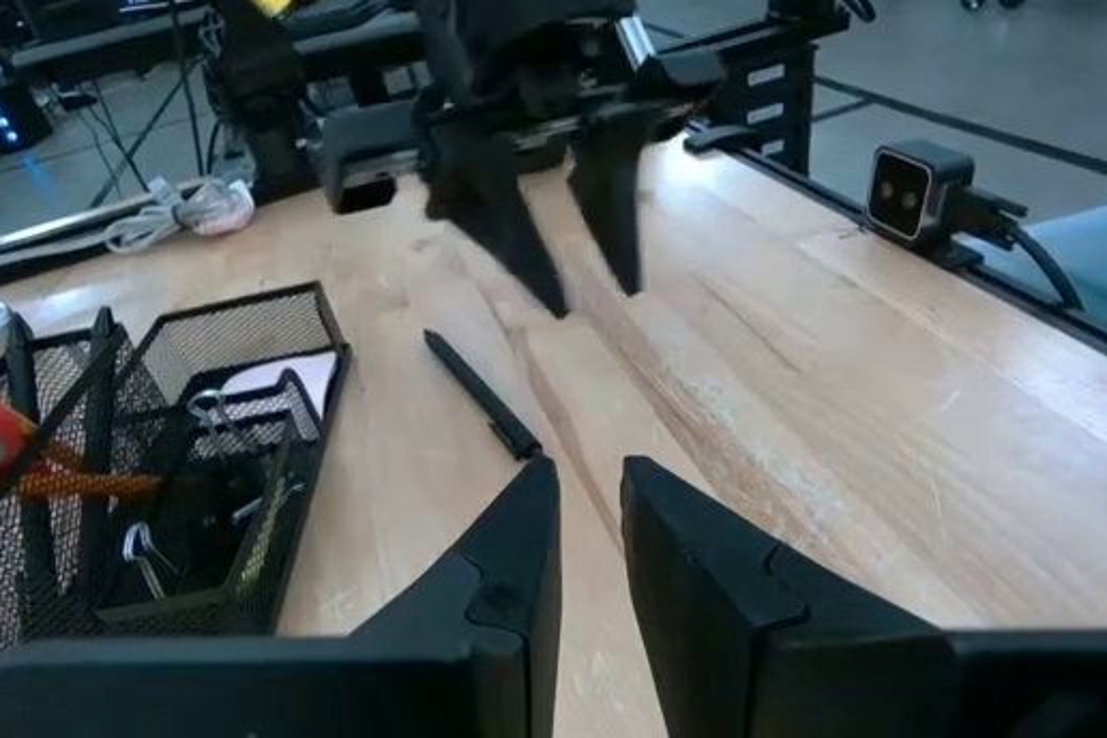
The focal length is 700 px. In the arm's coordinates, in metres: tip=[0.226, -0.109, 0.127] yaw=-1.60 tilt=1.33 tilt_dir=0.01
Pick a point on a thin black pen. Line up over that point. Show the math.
Thin black pen: at (481, 395)
Spot straight below the gripper: below the image
Offset right in the image ≈ -0.054 m
Offset up in the image ≈ 0.210 m
Image right, in the arm's axes = (cos(yaw), sin(yaw)) = (cos(-1.60), sin(-1.60)) = (-0.029, -1.000)
Image up, in the arm's axes = (-sin(yaw), cos(yaw)) = (1.000, -0.029)
Move = offset right * image right + offset up * image up = -0.054 * (-0.029, -1.000) + 0.210 * (1.000, -0.029) = (0.212, 0.048) m
New position = tip + move = (0.226, -0.109) + (0.212, 0.048) = (0.438, -0.061) m
Length of the move = sqrt(0.212^2 + 0.048^2) = 0.217 m
Lined up before the move (within 0.02 m)? 0.217 >= 0.02, so no
